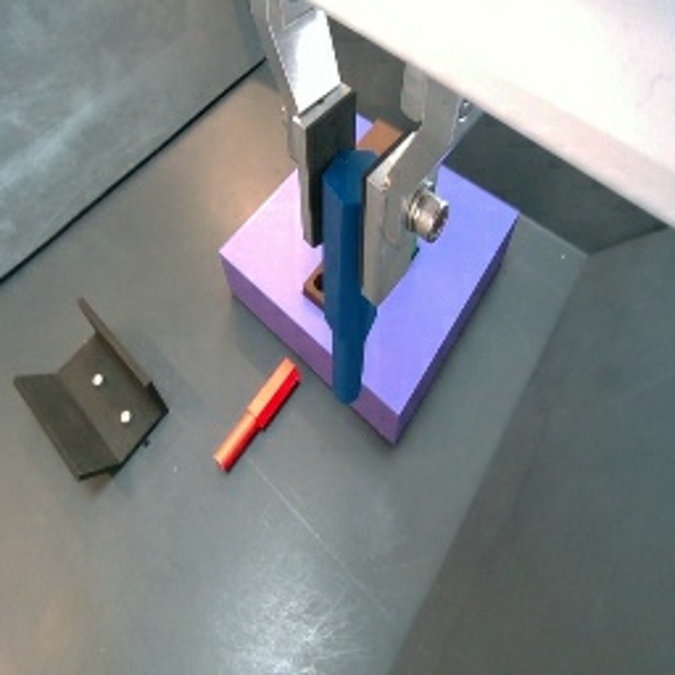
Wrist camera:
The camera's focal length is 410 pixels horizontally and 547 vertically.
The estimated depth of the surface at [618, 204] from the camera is 44.2 centimetres.
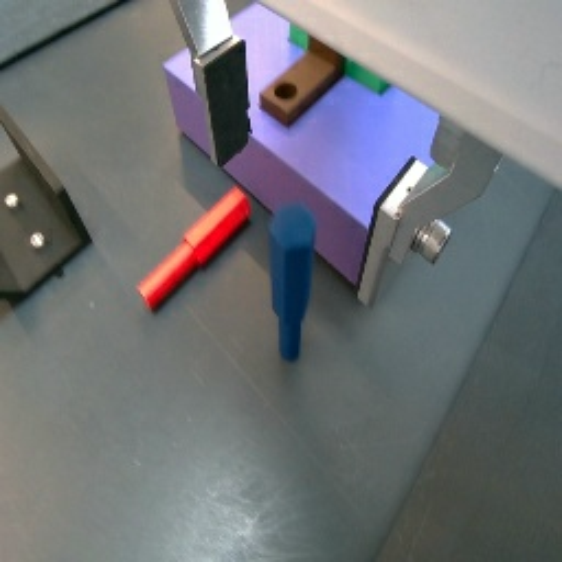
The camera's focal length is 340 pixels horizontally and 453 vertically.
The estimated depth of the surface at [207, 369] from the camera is 23.8 centimetres.
